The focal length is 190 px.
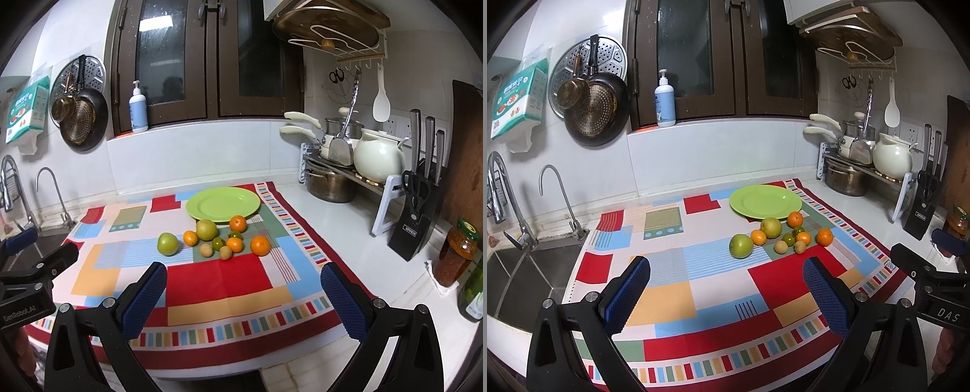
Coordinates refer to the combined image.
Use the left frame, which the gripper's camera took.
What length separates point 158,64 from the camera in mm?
473

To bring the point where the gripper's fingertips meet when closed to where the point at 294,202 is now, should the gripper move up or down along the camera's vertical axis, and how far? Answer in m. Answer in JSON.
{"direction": "up", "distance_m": 0.053}

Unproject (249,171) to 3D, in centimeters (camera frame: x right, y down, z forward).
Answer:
(1.9, -13.4, 68.6)

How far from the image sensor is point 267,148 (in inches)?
26.01

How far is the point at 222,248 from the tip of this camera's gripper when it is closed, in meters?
0.24

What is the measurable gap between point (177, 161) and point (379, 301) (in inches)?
25.33

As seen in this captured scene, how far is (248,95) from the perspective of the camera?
61.5cm

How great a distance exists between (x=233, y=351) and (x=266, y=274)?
6.29 inches

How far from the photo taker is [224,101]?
0.60 m

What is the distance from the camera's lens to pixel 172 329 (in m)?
0.22

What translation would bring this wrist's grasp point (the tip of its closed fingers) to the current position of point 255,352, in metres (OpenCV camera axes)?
(0.014, 0.161, 0.066)

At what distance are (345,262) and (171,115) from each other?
2.289ft

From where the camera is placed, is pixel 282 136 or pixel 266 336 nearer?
pixel 266 336

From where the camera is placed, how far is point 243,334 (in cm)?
22.3

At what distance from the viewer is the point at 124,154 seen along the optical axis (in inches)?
20.82

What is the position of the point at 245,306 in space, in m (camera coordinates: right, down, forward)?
(0.000, 0.160, 0.267)

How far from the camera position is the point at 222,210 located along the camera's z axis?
538 millimetres

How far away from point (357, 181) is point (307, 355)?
42.5 centimetres

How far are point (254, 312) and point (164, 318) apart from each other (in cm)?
14.5

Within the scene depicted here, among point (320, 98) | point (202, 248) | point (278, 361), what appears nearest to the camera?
point (278, 361)

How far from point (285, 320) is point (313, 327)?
0.05m

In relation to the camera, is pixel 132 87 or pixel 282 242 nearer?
pixel 282 242

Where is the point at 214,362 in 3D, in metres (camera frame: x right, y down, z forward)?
(-0.040, 0.207, 0.180)

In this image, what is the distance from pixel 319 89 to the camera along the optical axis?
22.85 inches

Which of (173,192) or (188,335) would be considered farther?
(173,192)

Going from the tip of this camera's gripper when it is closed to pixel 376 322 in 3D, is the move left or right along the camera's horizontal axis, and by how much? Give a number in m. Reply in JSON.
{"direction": "right", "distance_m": 0.053}

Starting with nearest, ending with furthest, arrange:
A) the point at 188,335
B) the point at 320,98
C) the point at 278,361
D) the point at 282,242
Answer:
the point at 278,361
the point at 188,335
the point at 282,242
the point at 320,98
